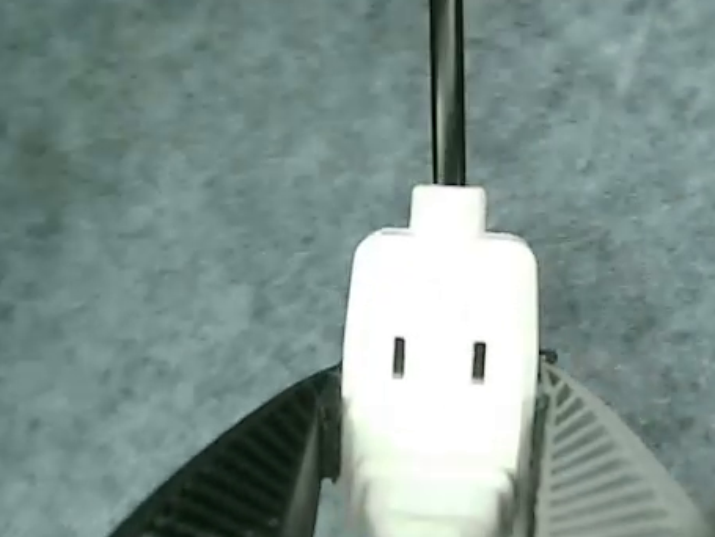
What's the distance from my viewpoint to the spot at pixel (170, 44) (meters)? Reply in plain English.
The camera sees the spot at pixel (170, 44) at a depth of 0.139 m.
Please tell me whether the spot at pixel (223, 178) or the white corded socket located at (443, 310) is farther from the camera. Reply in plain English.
Checking the spot at pixel (223, 178) against the white corded socket located at (443, 310), the farther from the camera turns out to be the spot at pixel (223, 178).
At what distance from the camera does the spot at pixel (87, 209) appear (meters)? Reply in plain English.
The distance between the lens and the spot at pixel (87, 209) is 0.152 m.
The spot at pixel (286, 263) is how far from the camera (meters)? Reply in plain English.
Measured from the camera, the spot at pixel (286, 263) is 0.150 m away.
